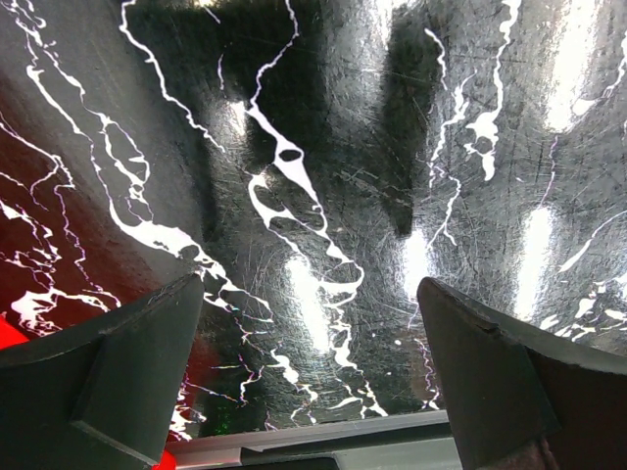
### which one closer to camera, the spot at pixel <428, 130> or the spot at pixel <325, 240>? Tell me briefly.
The spot at pixel <428, 130> is closer.

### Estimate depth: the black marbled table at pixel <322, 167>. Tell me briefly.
Its depth is about 0.136m.

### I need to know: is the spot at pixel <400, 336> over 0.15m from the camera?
Yes.

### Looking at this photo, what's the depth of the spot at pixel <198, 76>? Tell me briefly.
0.115m from the camera.

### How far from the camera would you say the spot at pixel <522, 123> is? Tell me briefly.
It's about 0.127m away.

